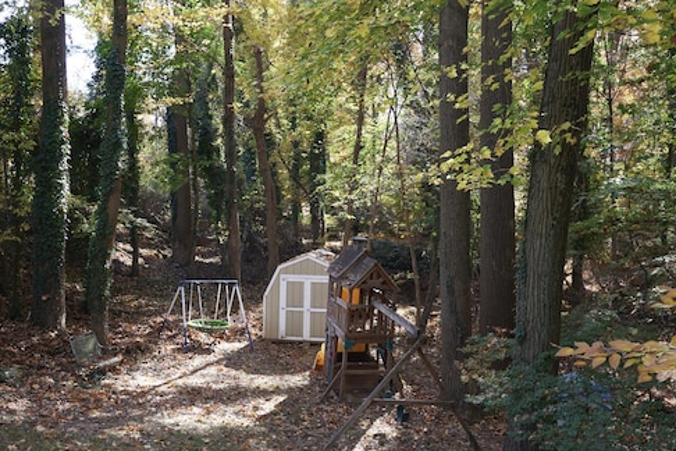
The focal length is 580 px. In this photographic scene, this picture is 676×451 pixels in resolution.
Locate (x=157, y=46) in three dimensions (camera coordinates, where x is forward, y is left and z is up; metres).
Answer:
(17.97, 5.49, 5.47)

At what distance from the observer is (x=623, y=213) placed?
9.01m

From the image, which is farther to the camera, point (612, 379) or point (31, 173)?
point (31, 173)

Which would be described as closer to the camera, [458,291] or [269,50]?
[458,291]

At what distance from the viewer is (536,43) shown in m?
11.3

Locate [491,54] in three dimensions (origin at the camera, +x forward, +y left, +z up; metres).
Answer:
(8.16, -2.20, 2.44)

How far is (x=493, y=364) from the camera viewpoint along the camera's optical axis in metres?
8.67

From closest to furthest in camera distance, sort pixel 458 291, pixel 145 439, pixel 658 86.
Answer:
pixel 145 439, pixel 458 291, pixel 658 86

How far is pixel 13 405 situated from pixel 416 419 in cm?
541

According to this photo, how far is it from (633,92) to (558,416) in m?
11.4

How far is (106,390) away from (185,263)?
10980 mm

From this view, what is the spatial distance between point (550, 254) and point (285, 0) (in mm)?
12551

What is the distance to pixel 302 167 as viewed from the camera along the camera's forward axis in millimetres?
24457

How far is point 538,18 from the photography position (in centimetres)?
799

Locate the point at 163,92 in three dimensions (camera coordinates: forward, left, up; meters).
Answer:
(18.49, 5.47, 4.18)

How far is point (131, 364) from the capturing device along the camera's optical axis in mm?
10711

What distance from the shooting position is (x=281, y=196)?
2459 cm

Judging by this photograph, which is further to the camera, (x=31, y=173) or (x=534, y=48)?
(x=31, y=173)

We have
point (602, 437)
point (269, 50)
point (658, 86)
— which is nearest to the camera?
point (602, 437)

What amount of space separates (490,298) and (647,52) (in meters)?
5.59

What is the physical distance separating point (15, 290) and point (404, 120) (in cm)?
1037

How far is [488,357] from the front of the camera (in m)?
6.80

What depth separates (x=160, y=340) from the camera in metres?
12.7
